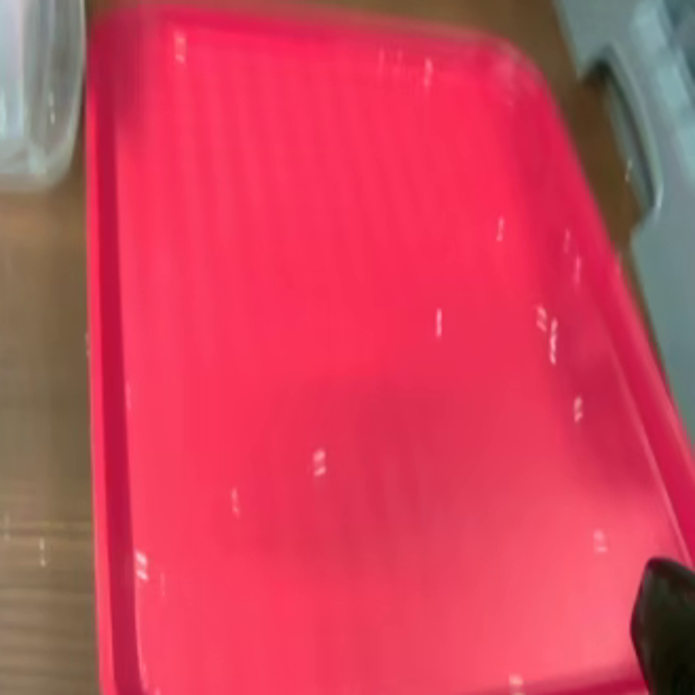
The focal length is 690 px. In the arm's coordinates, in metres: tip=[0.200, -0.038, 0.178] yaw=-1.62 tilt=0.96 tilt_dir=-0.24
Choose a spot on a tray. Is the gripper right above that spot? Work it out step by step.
Tray: at (398, 478)
Going straight down, the gripper lands at: (170, 663)
Error right in the image: about 0.097 m
Error up in the image: about 0.081 m
Image right, in the arm's axes = (cos(yaw), sin(yaw)) = (cos(-1.62), sin(-1.62)) = (-0.049, -0.999)
Image up, in the arm's axes = (-sin(yaw), cos(yaw)) = (0.999, -0.049)
Move = error right * image right + error up * image up = 0.097 * (-0.049, -0.999) + 0.081 * (0.999, -0.049) = (0.076, -0.101) m
Target = tip + move = (0.200, -0.038) + (0.076, -0.101) = (0.276, -0.139) m
Distance to move = sqrt(0.076^2 + (-0.101)^2) = 0.126 m
Lined up (within 0.02 m)? 0.126 >= 0.02, so no
